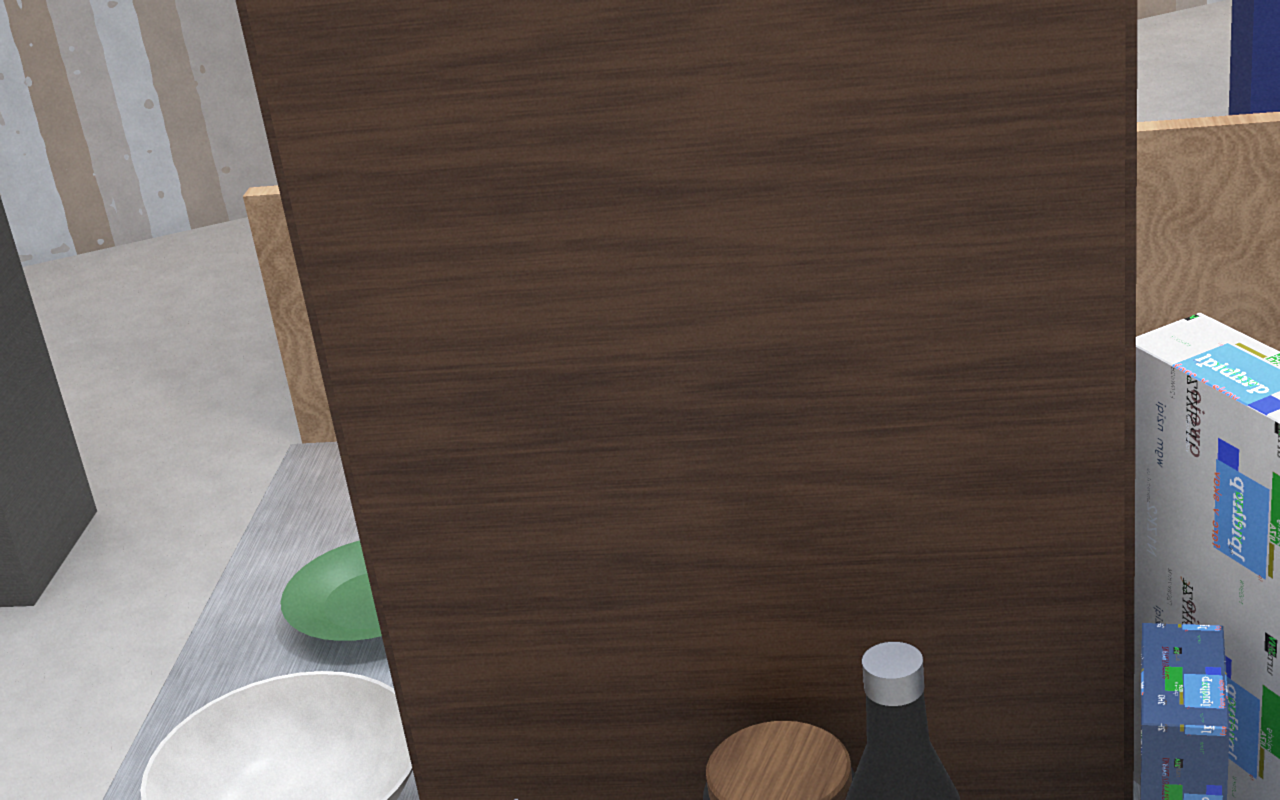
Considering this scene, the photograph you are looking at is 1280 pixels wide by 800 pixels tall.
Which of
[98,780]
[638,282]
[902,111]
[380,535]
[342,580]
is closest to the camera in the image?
[902,111]

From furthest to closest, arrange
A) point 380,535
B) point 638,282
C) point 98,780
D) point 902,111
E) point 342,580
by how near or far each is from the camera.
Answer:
point 98,780, point 342,580, point 380,535, point 638,282, point 902,111

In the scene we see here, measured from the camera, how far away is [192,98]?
169.94 inches

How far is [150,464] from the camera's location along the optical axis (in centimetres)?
345.5

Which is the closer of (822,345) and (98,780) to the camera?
(822,345)

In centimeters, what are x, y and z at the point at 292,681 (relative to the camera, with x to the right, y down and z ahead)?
(-23.9, 19.4, 129.5)

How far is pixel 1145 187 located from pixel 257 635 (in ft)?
2.62

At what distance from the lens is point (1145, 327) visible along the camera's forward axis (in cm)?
160.7

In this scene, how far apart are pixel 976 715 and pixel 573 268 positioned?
0.36m

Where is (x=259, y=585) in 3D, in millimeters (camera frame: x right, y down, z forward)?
(-303, 148, 1496)

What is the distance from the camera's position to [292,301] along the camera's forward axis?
1687 mm

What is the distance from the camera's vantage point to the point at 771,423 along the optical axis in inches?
40.04

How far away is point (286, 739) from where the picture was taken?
128.9cm

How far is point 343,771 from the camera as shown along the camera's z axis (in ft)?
4.17

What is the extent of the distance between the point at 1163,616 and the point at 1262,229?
0.58 metres

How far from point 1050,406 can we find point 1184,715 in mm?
173

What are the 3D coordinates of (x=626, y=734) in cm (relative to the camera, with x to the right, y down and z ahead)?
(-0.8, 20.1, 113.2)

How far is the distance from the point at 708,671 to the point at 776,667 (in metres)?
0.04

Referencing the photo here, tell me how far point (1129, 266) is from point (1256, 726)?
10.95 inches

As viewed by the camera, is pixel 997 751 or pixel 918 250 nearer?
pixel 918 250

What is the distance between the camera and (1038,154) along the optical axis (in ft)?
3.04

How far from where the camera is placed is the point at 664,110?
93.5 centimetres

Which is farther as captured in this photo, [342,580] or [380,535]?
[342,580]
